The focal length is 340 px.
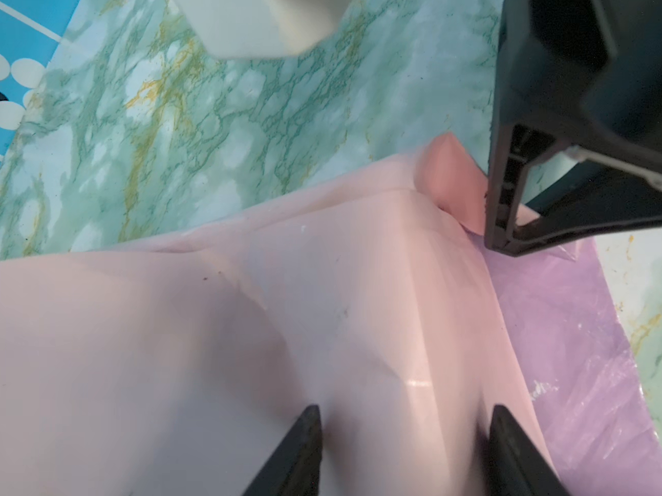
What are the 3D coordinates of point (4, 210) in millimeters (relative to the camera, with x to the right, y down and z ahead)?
(-260, -31, 345)

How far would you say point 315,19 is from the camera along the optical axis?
0.070 m

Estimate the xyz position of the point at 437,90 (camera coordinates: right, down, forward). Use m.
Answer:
(0.057, -0.079, 0.171)

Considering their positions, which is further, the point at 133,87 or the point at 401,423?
the point at 133,87

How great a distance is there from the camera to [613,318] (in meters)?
0.122

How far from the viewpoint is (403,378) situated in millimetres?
83

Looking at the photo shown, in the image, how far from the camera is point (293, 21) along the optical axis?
6.8 centimetres

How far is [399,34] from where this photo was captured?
186mm

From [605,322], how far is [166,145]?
28.1cm

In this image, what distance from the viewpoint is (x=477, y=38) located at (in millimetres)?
163

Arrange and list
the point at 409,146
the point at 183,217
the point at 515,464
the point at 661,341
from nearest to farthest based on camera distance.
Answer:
1. the point at 515,464
2. the point at 661,341
3. the point at 409,146
4. the point at 183,217

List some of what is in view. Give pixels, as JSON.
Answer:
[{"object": "pink paper", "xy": [158, 366]}]

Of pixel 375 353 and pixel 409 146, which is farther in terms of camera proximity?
pixel 409 146

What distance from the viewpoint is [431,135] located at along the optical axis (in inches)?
6.69

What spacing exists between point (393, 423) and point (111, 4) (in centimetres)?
38.5

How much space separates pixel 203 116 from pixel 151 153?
0.048m

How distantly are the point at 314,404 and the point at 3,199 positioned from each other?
1.224 feet

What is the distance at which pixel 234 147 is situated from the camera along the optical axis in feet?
0.771
